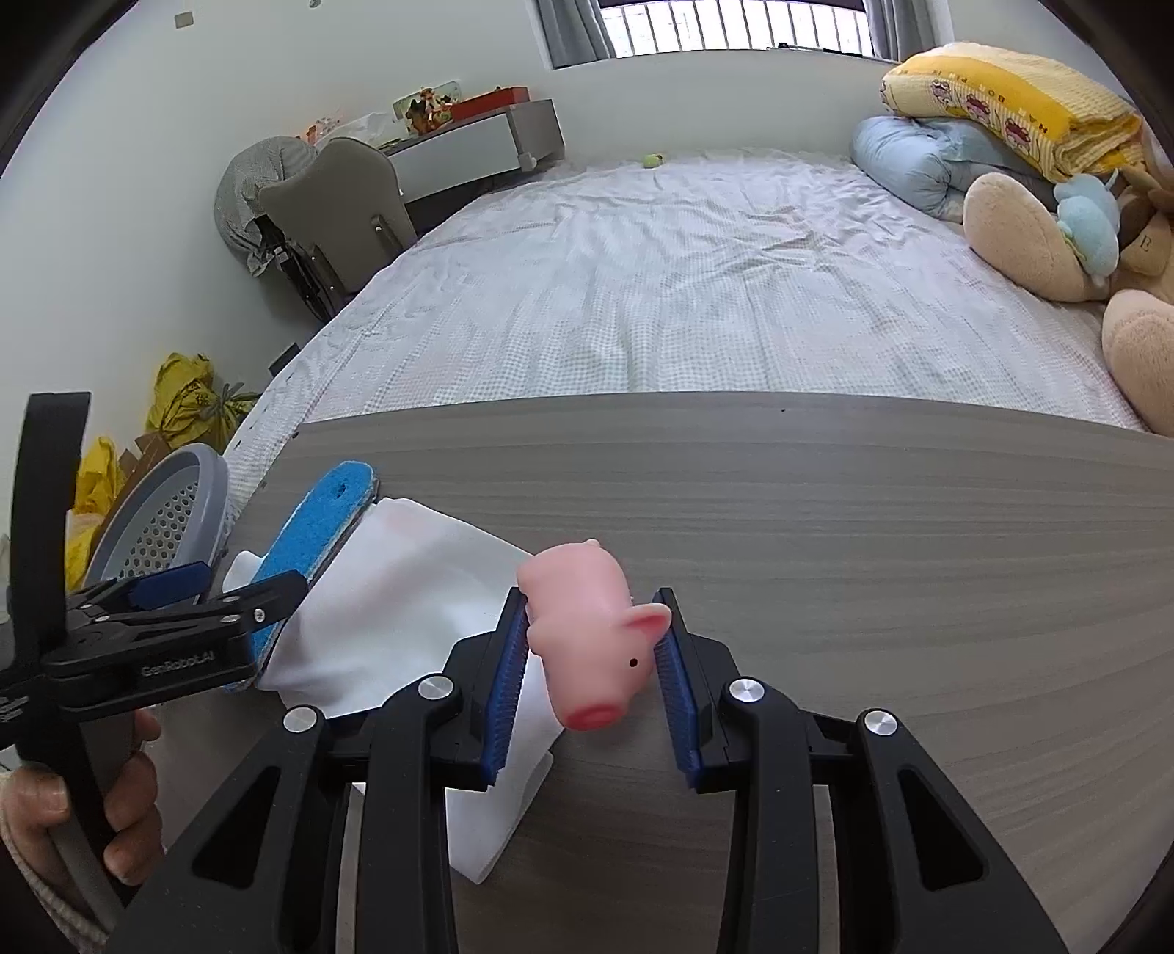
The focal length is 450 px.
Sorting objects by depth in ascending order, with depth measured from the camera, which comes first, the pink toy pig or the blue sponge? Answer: the pink toy pig
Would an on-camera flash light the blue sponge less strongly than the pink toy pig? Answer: yes
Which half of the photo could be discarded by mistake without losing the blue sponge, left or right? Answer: right
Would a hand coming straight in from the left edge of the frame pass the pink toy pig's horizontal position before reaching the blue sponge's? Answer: no
